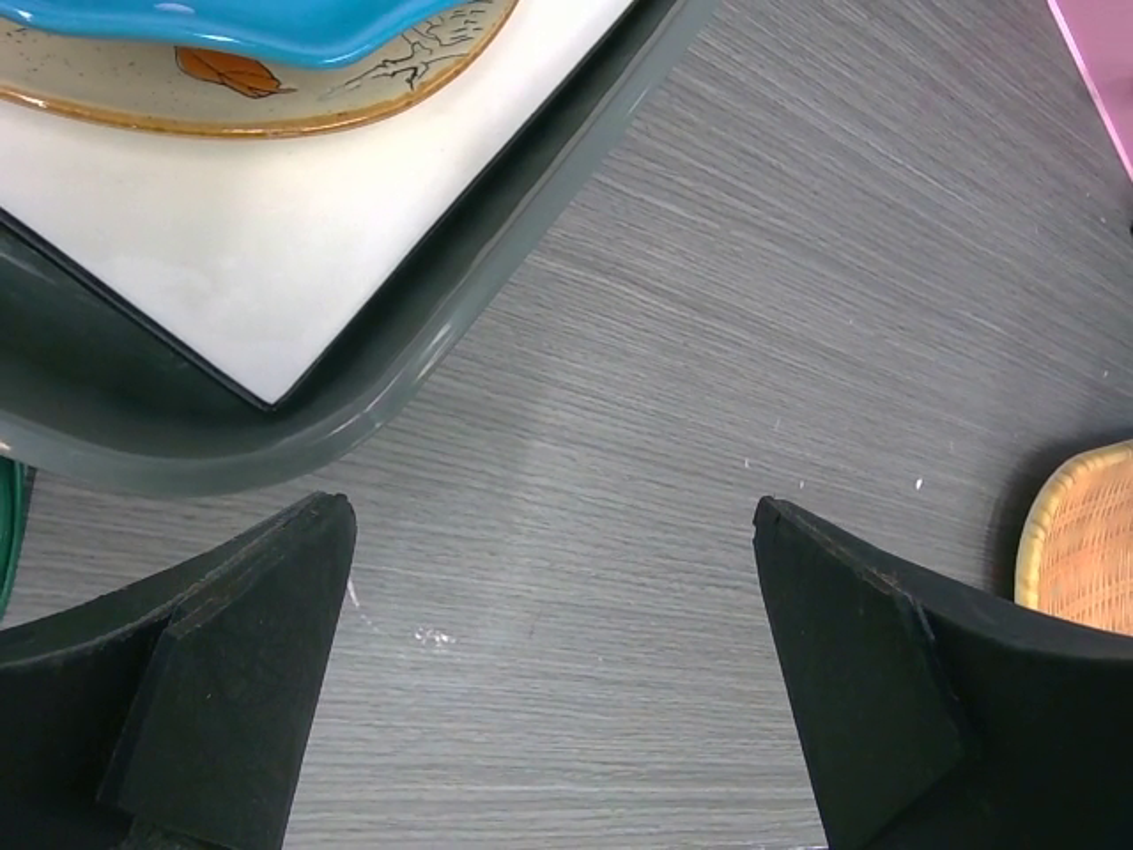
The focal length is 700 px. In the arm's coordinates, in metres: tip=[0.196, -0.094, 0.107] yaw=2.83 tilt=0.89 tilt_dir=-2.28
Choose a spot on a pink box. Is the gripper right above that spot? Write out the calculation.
Pink box: at (1103, 75)
Spot straight below the gripper: (429, 462)
Offset right in the picture ≈ 0.366 m
Offset up in the picture ≈ 0.190 m
Picture right, in the arm's axes = (cos(yaw), sin(yaw)) = (cos(2.83), sin(2.83)) = (-0.952, 0.307)
Picture up, in the arm's axes = (-sin(yaw), cos(yaw)) = (-0.307, -0.952)
Move = offset right · picture right + offset up · picture up = 0.366 · (-0.952, 0.307) + 0.190 · (-0.307, -0.952) = (-0.407, -0.069) m
Target = tip + move = (0.196, -0.094) + (-0.407, -0.069) = (-0.211, -0.163) m
Length of the move = √((-0.407)² + (-0.069)²) = 0.413 m
Lined up (within 0.02 m)? 0.413 ≥ 0.02, so no
